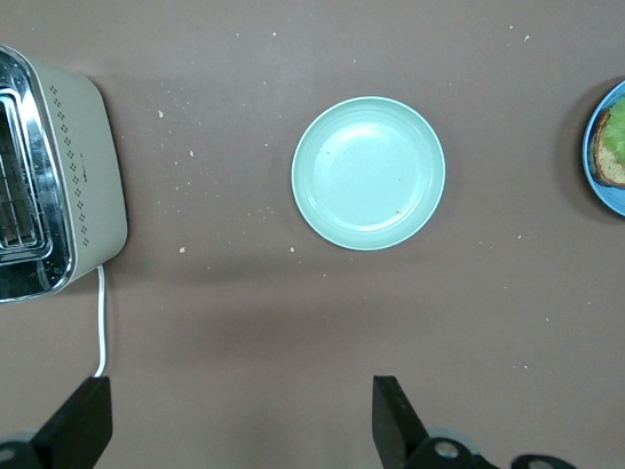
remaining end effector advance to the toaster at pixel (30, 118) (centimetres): 25.8
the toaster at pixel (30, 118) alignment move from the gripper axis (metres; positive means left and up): 0.215, 0.133
